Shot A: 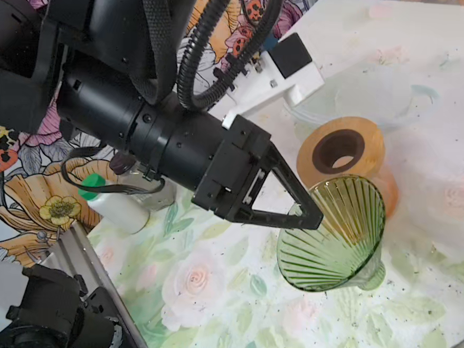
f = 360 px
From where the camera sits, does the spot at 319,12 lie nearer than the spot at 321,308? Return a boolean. False
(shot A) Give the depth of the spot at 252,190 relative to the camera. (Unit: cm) 27.7 centimeters, roughly.
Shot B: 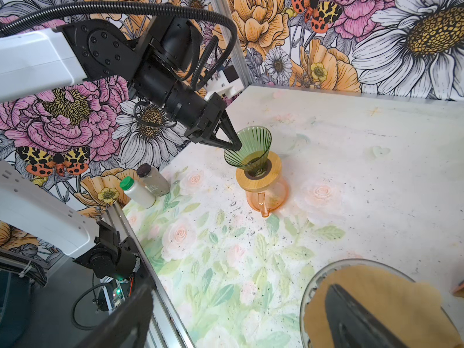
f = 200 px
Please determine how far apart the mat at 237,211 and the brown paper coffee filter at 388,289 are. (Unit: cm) Estimated: 35.4 centimeters.
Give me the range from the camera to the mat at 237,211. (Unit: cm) 49.1 centimeters.
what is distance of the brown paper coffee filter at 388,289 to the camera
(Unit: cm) The depth is 15.8 centimeters.
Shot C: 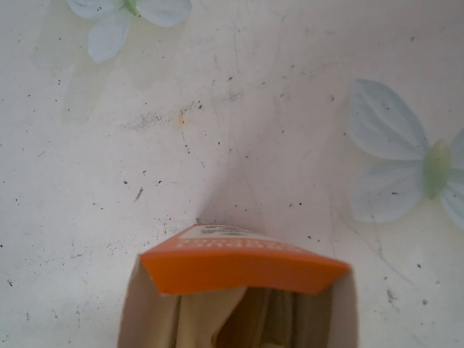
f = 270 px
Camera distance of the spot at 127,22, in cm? It's 21.9 centimeters away.
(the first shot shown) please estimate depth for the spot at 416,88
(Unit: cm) Depth: 50.3 centimeters.
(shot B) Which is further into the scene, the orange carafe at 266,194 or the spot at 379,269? The orange carafe at 266,194 is farther.
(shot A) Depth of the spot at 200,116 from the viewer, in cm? Maybe 27.8 centimeters.
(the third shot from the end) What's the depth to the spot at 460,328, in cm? 29.1 centimeters, roughly.
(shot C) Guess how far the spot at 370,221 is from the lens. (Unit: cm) Looks like 17.5 centimeters.
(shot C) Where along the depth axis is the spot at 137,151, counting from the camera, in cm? Estimated at 19.9 centimeters.
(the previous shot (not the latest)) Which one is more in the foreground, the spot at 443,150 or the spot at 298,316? The closer one is the spot at 298,316.
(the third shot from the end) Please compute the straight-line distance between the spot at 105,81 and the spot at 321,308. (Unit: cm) Roughly 29.7 centimeters in a straight line.
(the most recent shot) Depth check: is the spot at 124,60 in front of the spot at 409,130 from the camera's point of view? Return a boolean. False
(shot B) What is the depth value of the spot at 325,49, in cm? 59.6 centimeters from the camera.
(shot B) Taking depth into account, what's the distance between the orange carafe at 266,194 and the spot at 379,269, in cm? Somewhere around 25.1 centimeters.
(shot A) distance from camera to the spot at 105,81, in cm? Around 27.0 centimeters.
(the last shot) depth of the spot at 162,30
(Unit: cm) 21.4 centimeters.
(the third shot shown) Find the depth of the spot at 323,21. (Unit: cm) Estimated at 20.0 centimeters.
